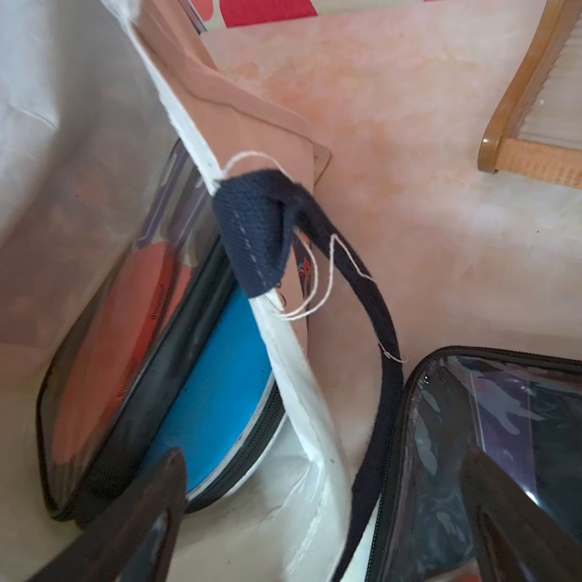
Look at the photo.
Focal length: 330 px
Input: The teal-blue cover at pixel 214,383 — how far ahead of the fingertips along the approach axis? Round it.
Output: 4in.
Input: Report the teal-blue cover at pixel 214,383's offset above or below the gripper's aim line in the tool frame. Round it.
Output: 2in down.
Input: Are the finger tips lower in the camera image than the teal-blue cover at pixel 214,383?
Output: Yes.
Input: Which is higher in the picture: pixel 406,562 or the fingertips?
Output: The fingertips.
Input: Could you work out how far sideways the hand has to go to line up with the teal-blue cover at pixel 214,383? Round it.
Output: 3in to the left.
